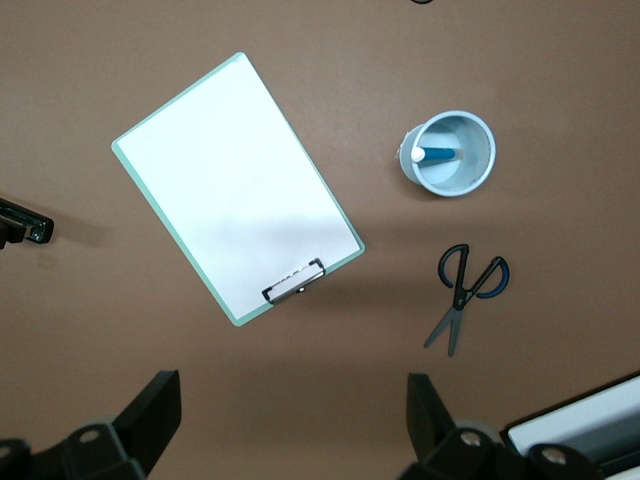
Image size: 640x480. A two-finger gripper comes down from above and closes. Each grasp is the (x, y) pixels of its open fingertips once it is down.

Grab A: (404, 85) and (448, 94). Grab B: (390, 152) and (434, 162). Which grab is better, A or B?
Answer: B

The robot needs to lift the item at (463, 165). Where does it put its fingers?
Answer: [[427, 160], [506, 142]]

